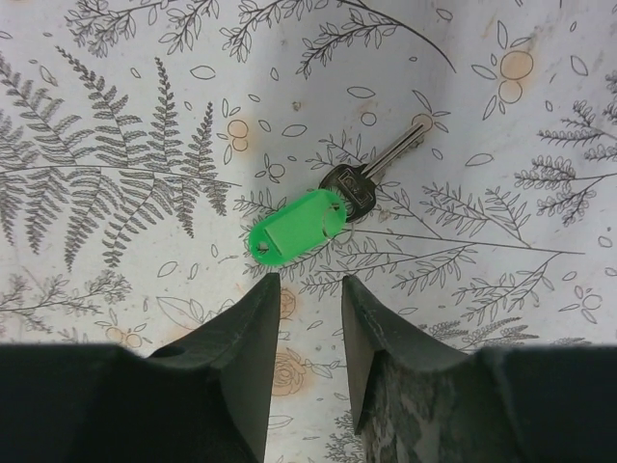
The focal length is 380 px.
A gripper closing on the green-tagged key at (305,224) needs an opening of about 0.8 inches.
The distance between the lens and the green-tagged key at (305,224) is 6.5 inches.
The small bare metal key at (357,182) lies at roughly 6.5 inches from the camera.
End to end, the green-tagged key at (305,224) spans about 1.9 inches.
